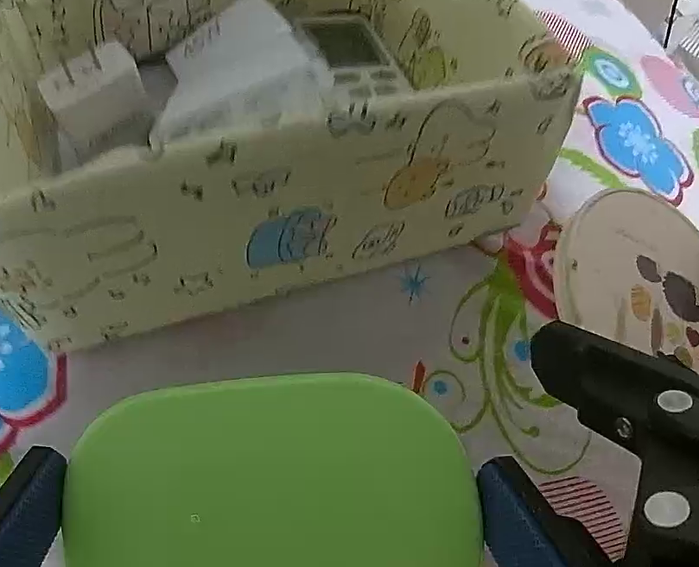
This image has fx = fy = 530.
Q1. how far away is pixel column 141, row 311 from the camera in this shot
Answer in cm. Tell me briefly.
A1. Along the camera's viewing axis, pixel column 141, row 311 is 16.9 centimeters out.

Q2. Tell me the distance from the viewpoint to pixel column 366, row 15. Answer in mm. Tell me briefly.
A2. The distance between the lens and pixel column 366, row 15 is 258 millimeters.

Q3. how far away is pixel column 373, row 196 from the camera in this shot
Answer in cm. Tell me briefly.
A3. The estimated depth of pixel column 373, row 196 from the camera is 15.8 centimeters.

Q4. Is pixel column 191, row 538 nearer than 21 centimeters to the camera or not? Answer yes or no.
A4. Yes

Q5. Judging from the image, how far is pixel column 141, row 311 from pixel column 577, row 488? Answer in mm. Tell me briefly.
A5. As the crow flies, pixel column 141, row 311 to pixel column 577, row 488 is 183 millimeters.

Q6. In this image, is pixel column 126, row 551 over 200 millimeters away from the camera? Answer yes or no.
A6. No

